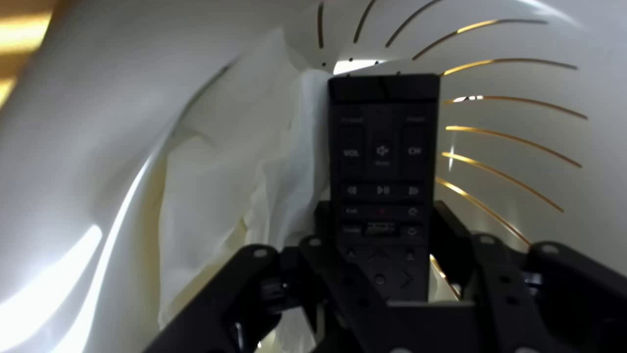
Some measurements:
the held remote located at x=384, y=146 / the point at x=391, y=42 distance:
5 inches
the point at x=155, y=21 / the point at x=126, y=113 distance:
2 inches
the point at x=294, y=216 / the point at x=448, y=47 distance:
7 inches
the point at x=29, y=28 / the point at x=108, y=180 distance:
4 inches
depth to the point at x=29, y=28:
7 inches
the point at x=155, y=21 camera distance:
8 inches
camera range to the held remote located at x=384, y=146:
5 inches
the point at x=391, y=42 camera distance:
9 inches
